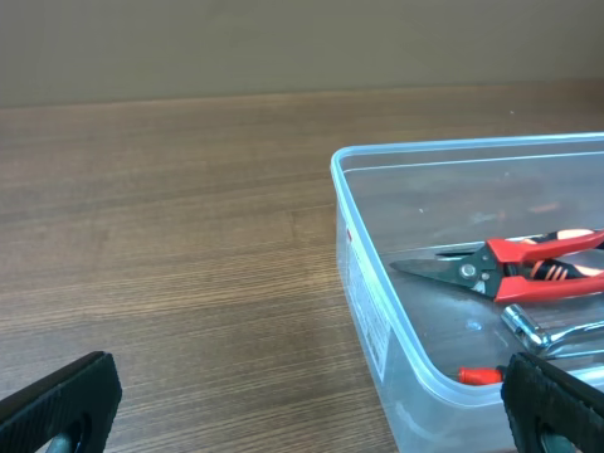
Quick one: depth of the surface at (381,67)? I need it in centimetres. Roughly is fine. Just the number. 62
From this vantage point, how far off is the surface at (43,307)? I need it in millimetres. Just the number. 297
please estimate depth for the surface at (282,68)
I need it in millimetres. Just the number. 590
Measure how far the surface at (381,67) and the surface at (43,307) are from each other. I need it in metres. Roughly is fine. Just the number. 0.54
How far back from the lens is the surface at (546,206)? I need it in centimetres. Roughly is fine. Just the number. 35
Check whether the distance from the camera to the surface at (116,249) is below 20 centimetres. Nope
